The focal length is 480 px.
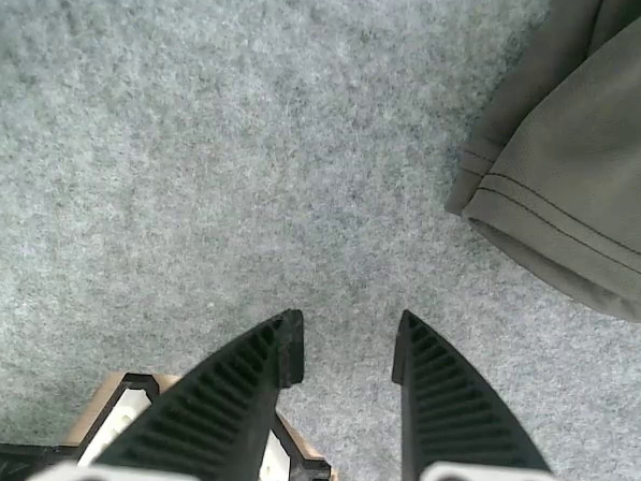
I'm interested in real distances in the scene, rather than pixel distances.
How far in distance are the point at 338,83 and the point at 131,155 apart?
9.5 centimetres

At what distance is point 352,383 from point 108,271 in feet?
0.439

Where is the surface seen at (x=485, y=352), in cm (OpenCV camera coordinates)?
(8.6, 5.8, 24.8)

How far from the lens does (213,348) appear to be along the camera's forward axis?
0.811 ft

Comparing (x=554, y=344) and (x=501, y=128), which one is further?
(x=554, y=344)

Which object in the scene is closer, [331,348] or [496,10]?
[496,10]

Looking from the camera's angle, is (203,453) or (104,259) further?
(104,259)

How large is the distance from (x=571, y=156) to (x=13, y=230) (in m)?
0.242

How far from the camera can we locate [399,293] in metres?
0.236

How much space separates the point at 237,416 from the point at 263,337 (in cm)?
3.1

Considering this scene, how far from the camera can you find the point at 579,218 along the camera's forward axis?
0.188m

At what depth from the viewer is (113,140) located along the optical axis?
213mm

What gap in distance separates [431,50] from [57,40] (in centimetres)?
15.1

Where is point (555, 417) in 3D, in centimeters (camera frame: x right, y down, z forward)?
(12.9, 9.7, 26.1)

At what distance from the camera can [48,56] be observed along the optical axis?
0.202 m

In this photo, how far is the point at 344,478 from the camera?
0.277m

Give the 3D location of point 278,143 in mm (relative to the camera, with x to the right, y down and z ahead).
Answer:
(-18, -42, 212)

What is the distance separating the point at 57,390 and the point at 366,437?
166 millimetres

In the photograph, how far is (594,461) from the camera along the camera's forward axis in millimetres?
272

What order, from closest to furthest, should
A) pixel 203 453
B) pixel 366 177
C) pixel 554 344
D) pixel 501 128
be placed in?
pixel 203 453
pixel 501 128
pixel 366 177
pixel 554 344

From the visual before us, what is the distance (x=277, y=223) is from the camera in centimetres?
22.5

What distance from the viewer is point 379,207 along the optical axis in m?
0.221

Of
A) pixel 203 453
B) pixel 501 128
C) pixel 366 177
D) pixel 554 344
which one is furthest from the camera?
pixel 554 344
